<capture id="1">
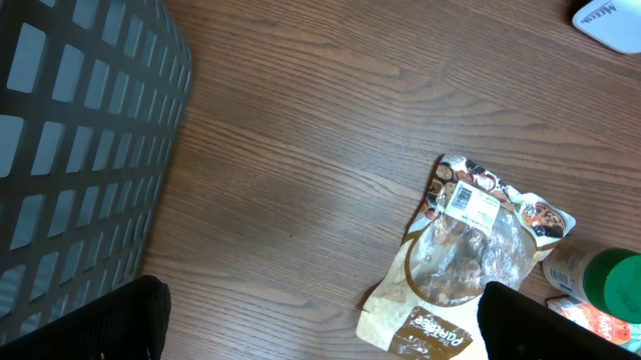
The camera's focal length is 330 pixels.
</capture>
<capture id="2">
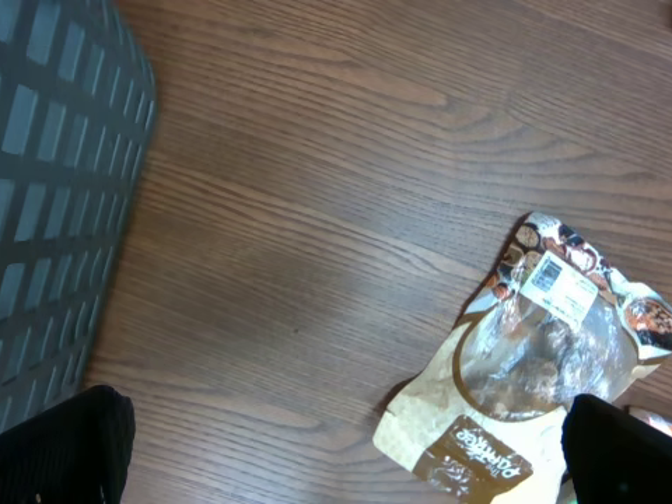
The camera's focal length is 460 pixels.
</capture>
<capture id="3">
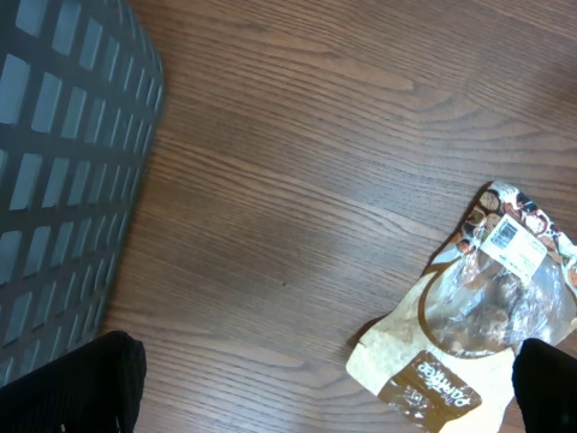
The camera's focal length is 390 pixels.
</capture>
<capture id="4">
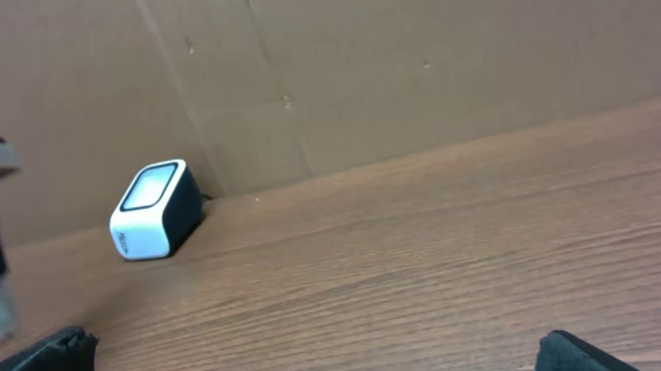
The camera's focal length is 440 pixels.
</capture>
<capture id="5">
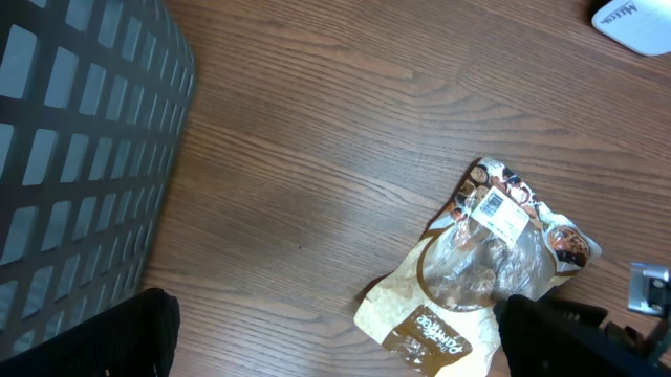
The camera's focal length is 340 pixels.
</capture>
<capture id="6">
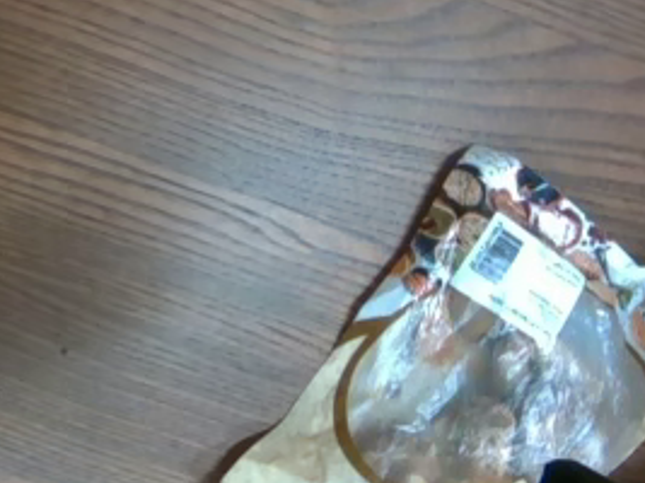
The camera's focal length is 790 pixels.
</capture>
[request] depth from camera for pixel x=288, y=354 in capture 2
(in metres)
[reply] Roughly 0.372 m.
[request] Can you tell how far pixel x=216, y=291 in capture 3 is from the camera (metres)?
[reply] Depth: 0.380 m.
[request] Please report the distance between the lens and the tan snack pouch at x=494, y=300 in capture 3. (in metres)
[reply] 0.331 m, roughly.
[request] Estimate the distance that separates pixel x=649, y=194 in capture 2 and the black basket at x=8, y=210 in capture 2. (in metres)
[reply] Roughly 0.439 m in a straight line.
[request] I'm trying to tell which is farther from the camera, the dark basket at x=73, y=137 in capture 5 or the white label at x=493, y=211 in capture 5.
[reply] That's the white label.
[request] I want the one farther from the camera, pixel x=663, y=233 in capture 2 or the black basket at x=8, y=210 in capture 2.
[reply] Farther: pixel x=663, y=233 in capture 2
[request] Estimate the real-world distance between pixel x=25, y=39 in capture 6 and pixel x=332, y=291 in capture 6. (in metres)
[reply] approx 0.186 m
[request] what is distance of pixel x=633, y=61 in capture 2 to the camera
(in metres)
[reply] It's about 0.367 m away.
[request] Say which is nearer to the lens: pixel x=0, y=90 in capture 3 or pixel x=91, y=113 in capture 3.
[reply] Pixel x=0, y=90 in capture 3 is closest.
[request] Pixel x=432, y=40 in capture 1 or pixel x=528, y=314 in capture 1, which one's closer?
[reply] Looks like pixel x=528, y=314 in capture 1.
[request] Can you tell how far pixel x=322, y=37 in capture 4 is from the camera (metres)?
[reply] 0.575 m from the camera.
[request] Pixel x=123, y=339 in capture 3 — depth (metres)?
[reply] About 0.095 m from the camera.
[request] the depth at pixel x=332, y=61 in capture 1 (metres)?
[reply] Pixel x=332, y=61 in capture 1 sits about 0.362 m away.
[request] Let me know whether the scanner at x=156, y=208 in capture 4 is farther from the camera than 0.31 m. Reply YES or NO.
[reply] YES
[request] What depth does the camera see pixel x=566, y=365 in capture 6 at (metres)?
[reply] 0.375 m from the camera.
